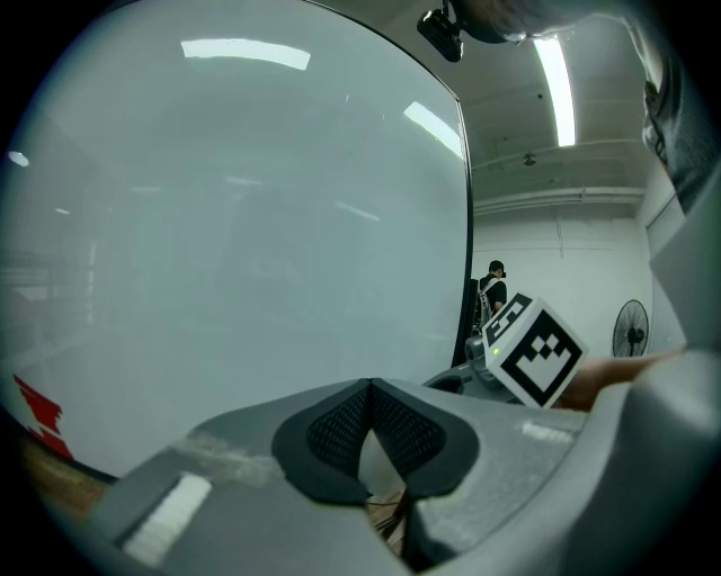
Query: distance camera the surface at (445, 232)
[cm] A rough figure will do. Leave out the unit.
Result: 25
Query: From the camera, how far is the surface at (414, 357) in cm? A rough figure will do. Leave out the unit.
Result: 23
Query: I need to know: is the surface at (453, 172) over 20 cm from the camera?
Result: yes
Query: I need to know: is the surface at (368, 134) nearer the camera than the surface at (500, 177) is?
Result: yes
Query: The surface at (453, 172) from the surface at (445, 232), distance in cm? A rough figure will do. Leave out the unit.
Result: 13
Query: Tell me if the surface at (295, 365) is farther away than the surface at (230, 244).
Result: yes
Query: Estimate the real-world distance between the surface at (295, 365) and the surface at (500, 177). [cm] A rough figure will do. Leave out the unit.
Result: 342
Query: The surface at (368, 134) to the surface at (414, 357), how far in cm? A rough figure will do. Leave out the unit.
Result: 31
